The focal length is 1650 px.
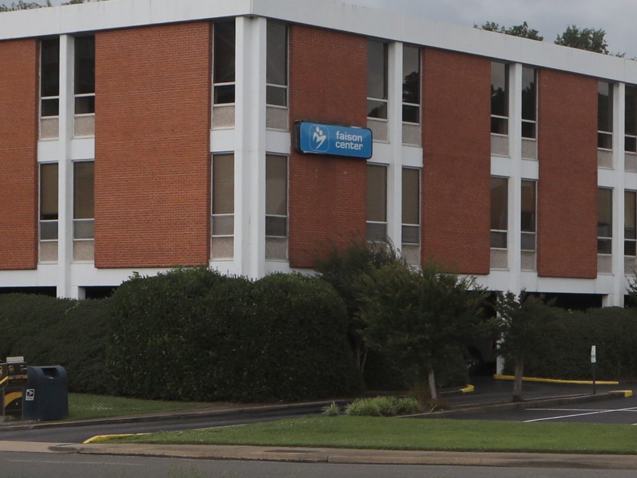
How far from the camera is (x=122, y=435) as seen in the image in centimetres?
3147

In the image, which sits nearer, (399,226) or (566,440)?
(566,440)

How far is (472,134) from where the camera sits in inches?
2011

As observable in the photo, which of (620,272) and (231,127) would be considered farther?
(620,272)

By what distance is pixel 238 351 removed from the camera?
40998 mm

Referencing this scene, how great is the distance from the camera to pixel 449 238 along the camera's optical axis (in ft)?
165

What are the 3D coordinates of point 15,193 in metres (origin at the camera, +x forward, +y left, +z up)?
(48.89, 8.80, 1.34)

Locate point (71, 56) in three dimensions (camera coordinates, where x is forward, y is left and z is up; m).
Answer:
(47.76, 7.05, 5.23)

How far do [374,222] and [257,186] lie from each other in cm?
512

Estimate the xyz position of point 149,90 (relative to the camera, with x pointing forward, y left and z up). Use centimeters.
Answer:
(4596, 466, 410)

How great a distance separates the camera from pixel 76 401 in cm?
4027

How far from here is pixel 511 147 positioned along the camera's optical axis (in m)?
52.6

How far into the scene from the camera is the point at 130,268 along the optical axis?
46.2m

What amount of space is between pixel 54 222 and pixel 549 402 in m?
15.3

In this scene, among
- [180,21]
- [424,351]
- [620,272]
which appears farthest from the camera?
[620,272]

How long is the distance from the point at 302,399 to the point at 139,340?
169 inches

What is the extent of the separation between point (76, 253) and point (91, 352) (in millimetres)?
5699

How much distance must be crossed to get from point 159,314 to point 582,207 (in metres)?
18.8

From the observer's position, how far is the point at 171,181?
149 ft

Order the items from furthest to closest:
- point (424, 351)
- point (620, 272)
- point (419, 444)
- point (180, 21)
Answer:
point (620, 272) → point (180, 21) → point (424, 351) → point (419, 444)

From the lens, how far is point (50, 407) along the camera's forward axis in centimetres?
3563

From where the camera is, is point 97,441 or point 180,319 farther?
point 180,319

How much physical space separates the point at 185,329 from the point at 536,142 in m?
17.0
